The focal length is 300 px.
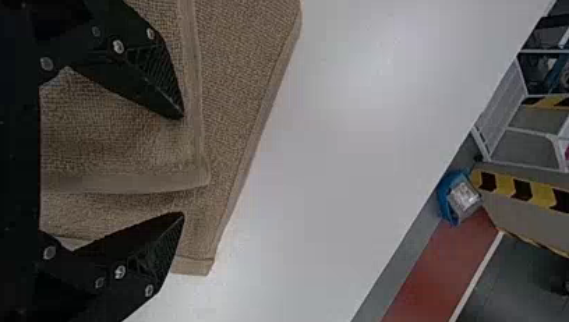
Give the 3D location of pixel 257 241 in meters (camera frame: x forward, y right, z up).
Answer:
(0.245, -0.022, -0.065)

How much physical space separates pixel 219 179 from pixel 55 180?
91 mm

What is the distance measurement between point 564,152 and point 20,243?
197.0 centimetres

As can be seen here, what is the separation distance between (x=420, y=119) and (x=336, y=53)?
0.13m

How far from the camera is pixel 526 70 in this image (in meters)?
1.98

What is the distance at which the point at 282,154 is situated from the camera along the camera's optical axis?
23.8cm

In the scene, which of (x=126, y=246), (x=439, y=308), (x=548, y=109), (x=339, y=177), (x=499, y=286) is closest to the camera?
(x=126, y=246)

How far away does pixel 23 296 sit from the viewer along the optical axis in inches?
4.00

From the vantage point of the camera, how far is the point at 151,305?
213mm

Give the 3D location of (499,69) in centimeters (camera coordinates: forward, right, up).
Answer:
(36.6, 26.9, 11.5)

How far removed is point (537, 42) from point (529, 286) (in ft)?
8.04

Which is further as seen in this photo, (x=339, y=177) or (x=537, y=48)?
(x=537, y=48)

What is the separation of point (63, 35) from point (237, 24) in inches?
4.16

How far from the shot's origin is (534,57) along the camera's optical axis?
2000mm

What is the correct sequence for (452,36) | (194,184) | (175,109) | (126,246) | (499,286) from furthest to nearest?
1. (499,286)
2. (452,36)
3. (194,184)
4. (175,109)
5. (126,246)

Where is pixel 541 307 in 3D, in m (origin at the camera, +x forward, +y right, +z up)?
(3.345, 2.925, -1.667)

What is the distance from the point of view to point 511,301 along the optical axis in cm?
283.3

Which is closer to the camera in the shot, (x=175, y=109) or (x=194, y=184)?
(x=175, y=109)

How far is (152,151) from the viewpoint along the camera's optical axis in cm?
18.5

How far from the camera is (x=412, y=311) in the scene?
201.9 cm

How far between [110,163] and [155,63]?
0.07 metres

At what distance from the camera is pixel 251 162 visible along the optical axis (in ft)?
0.73

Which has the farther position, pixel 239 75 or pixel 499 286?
pixel 499 286
